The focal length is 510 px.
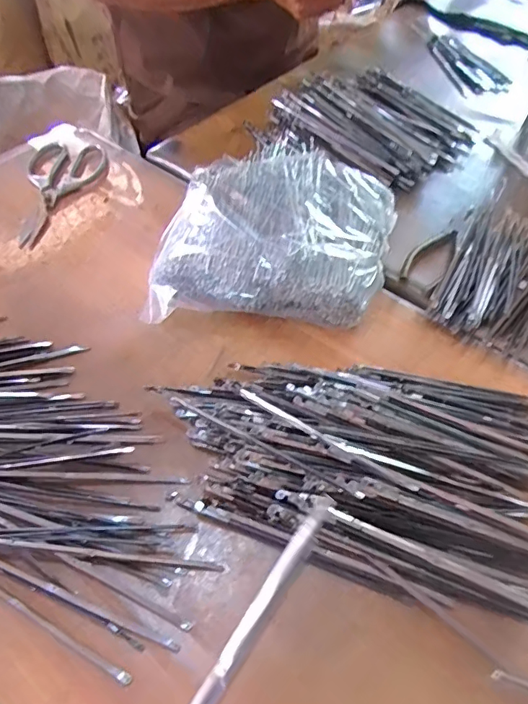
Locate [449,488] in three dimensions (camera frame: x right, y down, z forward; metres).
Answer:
(0.140, 0.103, 0.381)

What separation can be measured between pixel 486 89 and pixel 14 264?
0.736m

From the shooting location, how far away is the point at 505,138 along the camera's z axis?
2.317 ft

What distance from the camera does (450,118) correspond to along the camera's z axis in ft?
2.385

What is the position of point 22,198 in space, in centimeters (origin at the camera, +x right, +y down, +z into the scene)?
(-30.7, -19.4, 64.1)

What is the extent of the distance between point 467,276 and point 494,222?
9.5cm

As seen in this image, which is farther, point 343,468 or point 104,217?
point 104,217

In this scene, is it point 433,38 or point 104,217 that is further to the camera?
point 433,38

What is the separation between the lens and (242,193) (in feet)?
1.790

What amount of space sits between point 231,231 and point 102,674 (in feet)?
1.268

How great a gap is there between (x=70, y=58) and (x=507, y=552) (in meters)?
1.912

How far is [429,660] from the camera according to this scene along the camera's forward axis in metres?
0.324

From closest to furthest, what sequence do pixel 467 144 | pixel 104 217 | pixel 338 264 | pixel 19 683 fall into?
pixel 19 683, pixel 338 264, pixel 104 217, pixel 467 144

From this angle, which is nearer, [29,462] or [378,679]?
[378,679]

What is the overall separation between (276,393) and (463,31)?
33.78 inches

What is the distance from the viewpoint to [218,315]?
49.6 centimetres

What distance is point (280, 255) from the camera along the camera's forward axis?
477mm

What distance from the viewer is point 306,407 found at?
40.2 cm

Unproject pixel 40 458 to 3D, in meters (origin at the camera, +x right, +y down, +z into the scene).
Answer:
(-0.174, 0.083, 0.386)

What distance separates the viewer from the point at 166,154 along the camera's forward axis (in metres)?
0.689

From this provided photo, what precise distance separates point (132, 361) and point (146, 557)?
18.4cm

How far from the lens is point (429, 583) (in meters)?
0.349

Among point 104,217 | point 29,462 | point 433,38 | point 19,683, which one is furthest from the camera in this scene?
point 433,38
